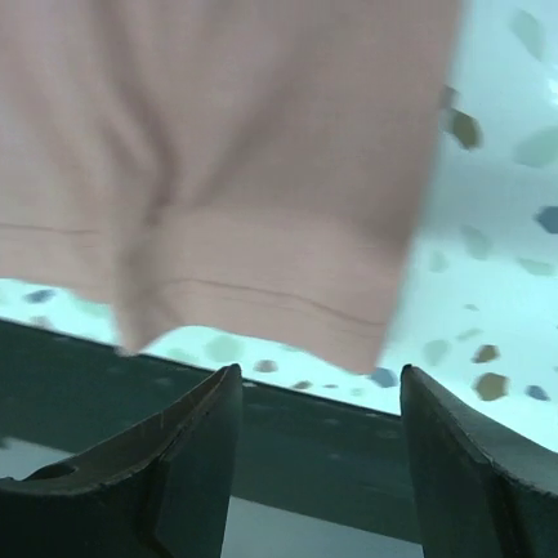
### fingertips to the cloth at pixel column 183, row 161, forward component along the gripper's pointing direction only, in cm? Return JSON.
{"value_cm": 8.2}

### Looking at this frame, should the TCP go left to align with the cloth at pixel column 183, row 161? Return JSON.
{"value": true}

